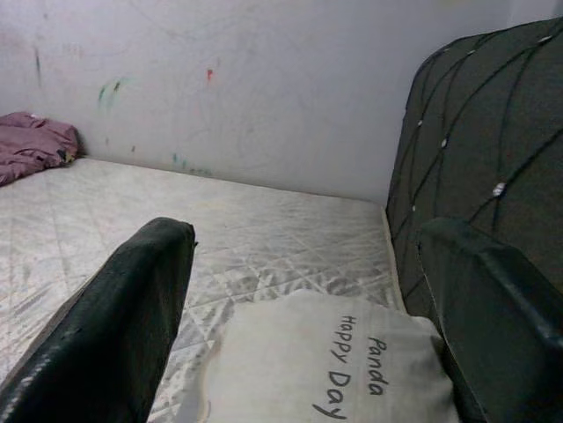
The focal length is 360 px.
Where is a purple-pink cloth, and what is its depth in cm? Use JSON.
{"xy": [36, 144], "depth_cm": 130.4}
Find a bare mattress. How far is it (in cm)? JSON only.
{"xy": [273, 242], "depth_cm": 94.4}
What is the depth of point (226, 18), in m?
1.165
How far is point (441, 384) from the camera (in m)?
0.411
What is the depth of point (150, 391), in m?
0.074
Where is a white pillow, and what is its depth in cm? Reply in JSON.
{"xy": [308, 356], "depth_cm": 40.0}
